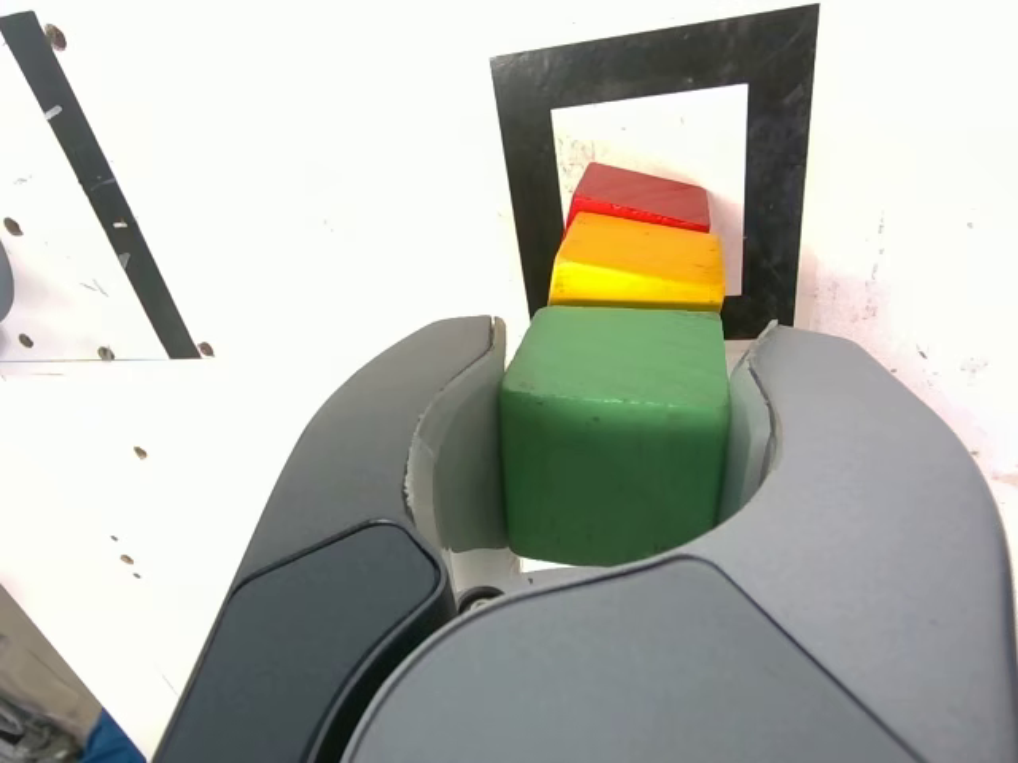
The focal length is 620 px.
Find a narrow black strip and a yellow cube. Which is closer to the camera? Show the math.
Narrow black strip: pixel (80, 131), depth: about 25.3 cm
Yellow cube: pixel (613, 263), depth: about 15.3 cm
Depths: 15.3 < 25.3
Answer: yellow cube
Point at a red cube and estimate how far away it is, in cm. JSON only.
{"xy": [613, 191], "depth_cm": 18.8}
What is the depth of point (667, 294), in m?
0.147
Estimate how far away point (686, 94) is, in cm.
19.3
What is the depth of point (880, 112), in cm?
18.3
